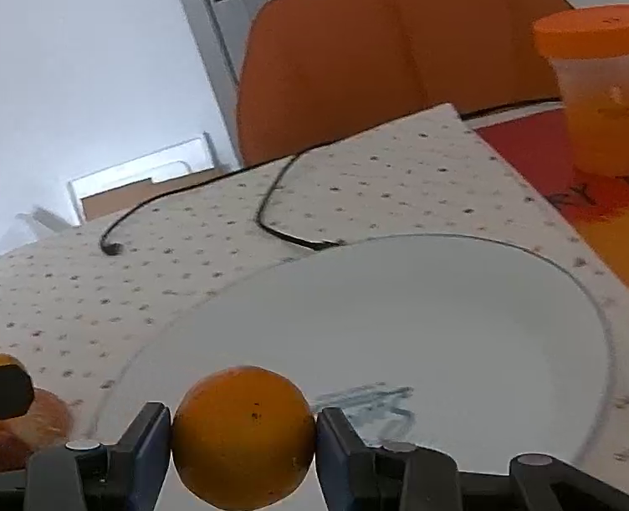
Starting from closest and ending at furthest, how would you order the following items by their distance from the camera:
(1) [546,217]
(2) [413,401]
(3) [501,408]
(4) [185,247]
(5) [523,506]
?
1. (5) [523,506]
2. (3) [501,408]
3. (2) [413,401]
4. (1) [546,217]
5. (4) [185,247]

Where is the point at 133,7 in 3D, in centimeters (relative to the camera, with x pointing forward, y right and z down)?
(166.7, -51.3, -73.0)

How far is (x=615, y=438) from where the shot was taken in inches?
8.36

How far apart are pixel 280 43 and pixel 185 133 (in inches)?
44.12

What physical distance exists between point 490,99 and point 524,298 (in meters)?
0.580

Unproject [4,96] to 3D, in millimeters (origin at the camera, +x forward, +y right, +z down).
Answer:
(1737, -957, -507)

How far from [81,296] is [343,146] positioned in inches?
11.40

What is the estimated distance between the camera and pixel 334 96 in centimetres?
78.2

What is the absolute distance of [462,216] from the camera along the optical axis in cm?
41.7

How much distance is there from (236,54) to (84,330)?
4.835 ft

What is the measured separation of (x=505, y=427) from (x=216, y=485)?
0.470ft

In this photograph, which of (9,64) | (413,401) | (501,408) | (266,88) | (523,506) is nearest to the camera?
(523,506)

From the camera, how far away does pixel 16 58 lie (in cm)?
169.0

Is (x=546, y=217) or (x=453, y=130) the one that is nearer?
(x=546, y=217)

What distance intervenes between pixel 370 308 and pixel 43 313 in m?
0.293

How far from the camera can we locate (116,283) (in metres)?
0.476

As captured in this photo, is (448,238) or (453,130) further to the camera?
(453,130)

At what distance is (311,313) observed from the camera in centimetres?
31.9

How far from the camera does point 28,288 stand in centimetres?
53.0

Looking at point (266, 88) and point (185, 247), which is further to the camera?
point (266, 88)

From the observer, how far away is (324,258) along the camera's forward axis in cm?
33.4

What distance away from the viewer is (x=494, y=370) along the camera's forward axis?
254 mm

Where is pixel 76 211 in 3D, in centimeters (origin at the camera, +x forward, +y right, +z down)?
(189.5, -75.8, -14.5)
